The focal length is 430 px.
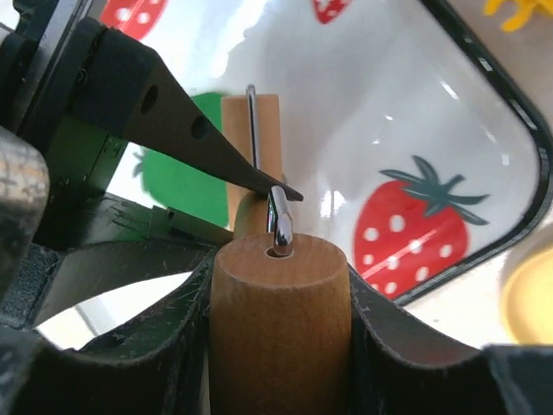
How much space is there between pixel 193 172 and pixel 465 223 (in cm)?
17.3

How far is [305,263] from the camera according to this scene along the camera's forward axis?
96mm

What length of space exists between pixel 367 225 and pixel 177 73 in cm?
15.3

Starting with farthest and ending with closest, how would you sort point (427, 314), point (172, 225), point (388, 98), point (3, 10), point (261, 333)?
1. point (3, 10)
2. point (427, 314)
3. point (388, 98)
4. point (172, 225)
5. point (261, 333)

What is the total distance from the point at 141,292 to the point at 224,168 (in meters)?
0.234

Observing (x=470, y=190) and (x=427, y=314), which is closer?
(x=470, y=190)

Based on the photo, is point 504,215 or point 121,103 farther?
point 504,215

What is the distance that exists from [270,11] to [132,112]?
166 mm

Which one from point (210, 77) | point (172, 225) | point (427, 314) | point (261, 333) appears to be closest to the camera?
point (261, 333)

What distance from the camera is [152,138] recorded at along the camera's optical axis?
11.4cm

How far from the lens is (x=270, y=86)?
0.808 ft

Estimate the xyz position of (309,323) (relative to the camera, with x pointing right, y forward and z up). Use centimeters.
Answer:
(0.7, 8.6, -2.3)

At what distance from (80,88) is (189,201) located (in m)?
0.204

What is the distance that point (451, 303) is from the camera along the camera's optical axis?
0.769ft

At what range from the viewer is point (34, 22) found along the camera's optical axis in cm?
9.6

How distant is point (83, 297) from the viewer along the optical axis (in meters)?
0.122

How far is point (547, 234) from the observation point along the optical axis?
0.665 feet

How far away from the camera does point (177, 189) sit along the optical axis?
300mm

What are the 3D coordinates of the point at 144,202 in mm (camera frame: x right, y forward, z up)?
(-97, 318, 4)

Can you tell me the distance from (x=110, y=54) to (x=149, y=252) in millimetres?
68

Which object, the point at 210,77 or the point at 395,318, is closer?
the point at 395,318

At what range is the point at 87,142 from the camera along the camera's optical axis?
0.120 metres

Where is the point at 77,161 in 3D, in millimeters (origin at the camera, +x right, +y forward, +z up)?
(-56, 121, 13)
